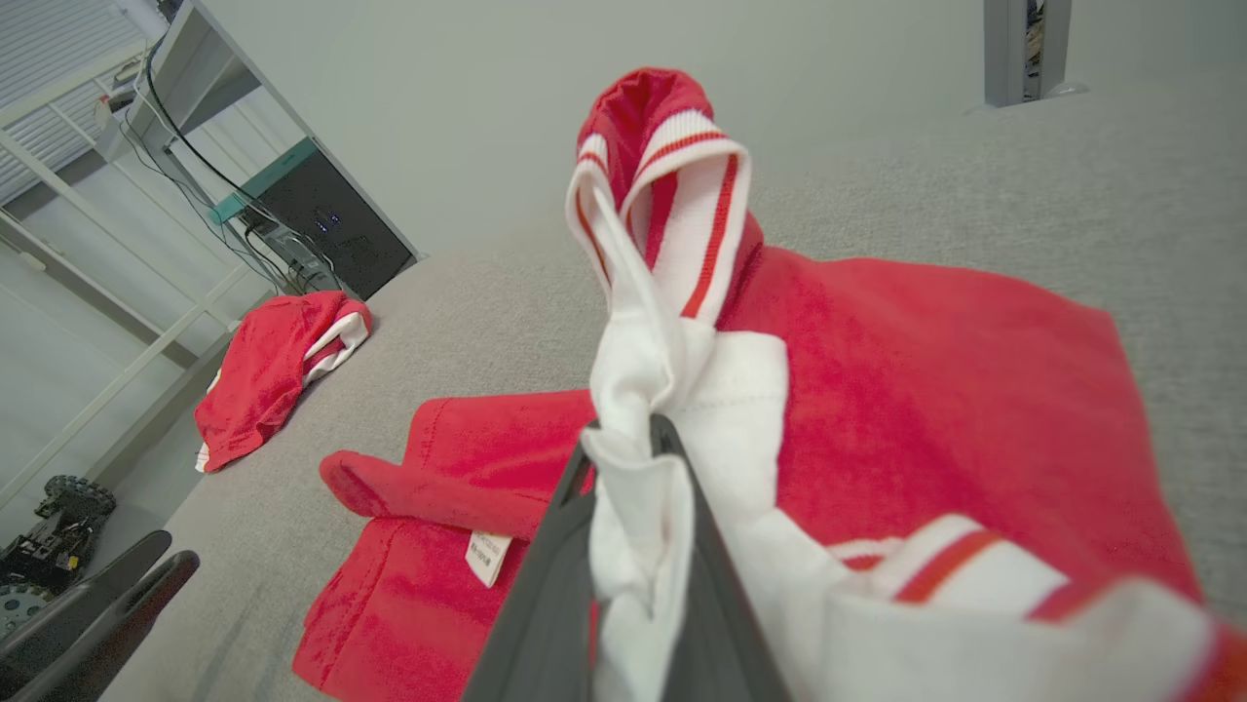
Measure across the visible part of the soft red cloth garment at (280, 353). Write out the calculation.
Physical size ≈ 17.5 cm
Edges: (201, 435), (341, 291)
Apparent size = √((341 - 201)² + (435 - 291)²) = 201 px
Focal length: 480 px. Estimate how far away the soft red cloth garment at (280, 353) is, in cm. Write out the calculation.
Distance = focal length × physical size / apparent size = 480 × 17.5 / 201 = 41.8 cm
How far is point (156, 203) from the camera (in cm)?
219.1
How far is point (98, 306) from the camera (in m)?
2.13
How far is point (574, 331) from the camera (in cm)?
25.5
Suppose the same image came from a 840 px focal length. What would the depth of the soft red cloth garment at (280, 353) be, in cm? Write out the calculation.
Distance = focal length × physical size / apparent size = 840 × 17.5 / 201 = 73.1 cm
